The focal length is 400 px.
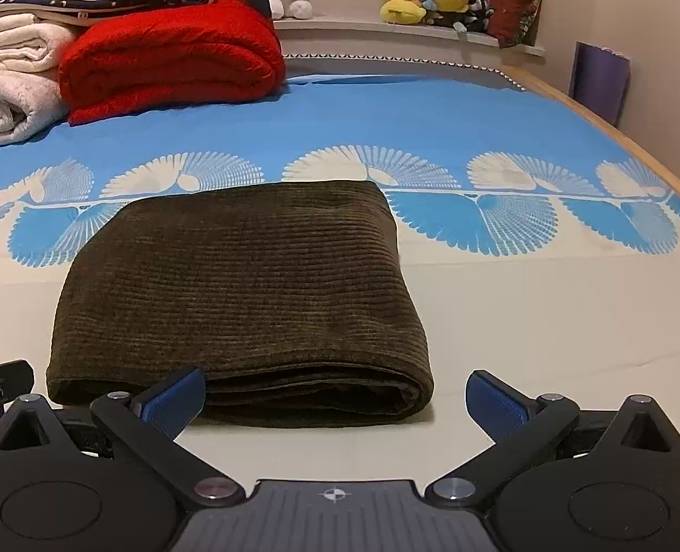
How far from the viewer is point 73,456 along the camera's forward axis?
56mm

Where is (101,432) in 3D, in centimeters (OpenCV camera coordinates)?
(-5.2, 3.4, 7.3)

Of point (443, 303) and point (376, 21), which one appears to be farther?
point (376, 21)

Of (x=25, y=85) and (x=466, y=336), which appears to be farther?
(x=25, y=85)

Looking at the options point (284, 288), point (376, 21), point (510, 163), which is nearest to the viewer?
point (284, 288)

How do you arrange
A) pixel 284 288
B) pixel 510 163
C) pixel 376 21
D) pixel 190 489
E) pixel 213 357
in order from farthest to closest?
pixel 376 21, pixel 510 163, pixel 284 288, pixel 213 357, pixel 190 489

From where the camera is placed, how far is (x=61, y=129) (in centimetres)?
81.8

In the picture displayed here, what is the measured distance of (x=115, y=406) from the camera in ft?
0.260

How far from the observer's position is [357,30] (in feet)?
4.045

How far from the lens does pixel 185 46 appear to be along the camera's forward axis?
75.9 cm

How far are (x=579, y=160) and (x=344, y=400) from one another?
746 millimetres

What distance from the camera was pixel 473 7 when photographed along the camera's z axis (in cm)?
125.9

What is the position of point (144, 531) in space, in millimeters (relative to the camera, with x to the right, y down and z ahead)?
(-27, 36, 43)

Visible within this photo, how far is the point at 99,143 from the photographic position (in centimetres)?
73.1

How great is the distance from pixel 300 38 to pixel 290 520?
57.85 inches

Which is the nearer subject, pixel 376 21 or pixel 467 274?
pixel 467 274

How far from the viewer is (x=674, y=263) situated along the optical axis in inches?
18.60

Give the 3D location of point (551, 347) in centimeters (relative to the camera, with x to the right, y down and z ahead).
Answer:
(21.3, 7.2, 36.2)

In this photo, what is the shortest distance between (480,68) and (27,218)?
1.479m

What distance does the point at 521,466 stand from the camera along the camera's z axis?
0.203ft

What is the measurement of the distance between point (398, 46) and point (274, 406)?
1.377m

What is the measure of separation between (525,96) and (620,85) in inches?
16.97

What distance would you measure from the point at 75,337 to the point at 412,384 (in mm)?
267
